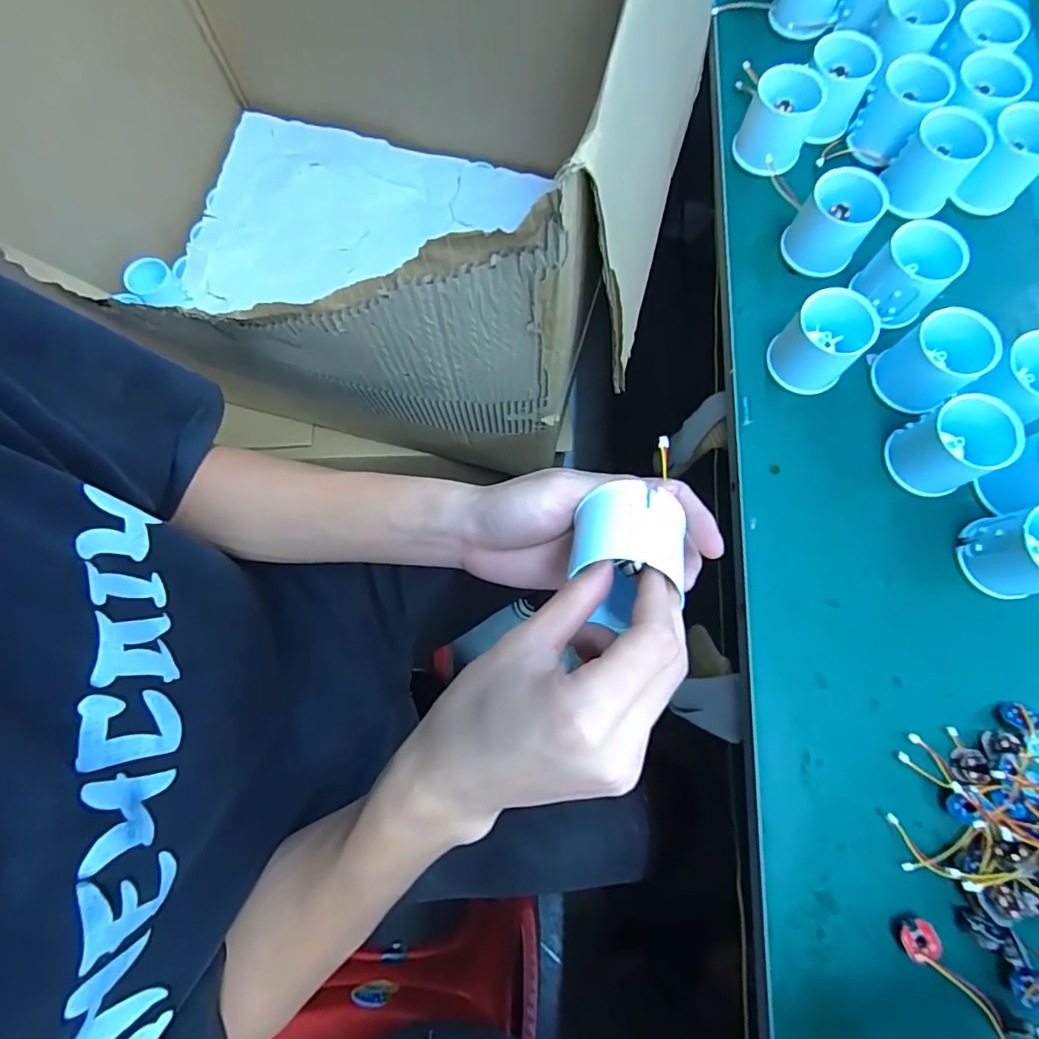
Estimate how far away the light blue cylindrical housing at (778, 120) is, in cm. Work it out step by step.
Edge pixels: (803, 64), (752, 175)
Real size ≈ 10.1 cm
Size in pixels = sqrt((803 - 752)^2 + (175 - 64)^2) = 122 px
Focal length ≈ 530 px
Depth = focal length * real size / size in pixels = 530 * 10.1 / 122 = 43.9 cm
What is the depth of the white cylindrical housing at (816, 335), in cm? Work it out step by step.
Edge pixels: (864, 297), (778, 385)
Real size ≈ 8.9 cm
Size in pixels = sqrt((864 - 778)^2 + (385 - 297)^2) = 123 px
Depth = focal length * real size / size in pixels = 530 * 8.9 / 123 = 38.3 cm
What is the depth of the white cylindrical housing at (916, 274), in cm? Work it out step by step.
Edge pixels: (881, 326), (966, 242)
Real size ≈ 8.9 cm
Size in pixels = sqrt((966 - 881)^2 + (326 - 242)^2) = 120 px
Depth = focal length * real size / size in pixels = 530 * 8.9 / 120 = 39.3 cm
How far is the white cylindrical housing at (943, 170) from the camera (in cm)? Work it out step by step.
Edge pixels: (975, 112), (892, 213)
Real size ≈ 10.6 cm
Size in pixels = sqrt((975 - 892)^2 + (213 - 112)^2) = 131 px
Depth = focal length * real size / size in pixels = 530 * 10.6 / 131 = 42.9 cm
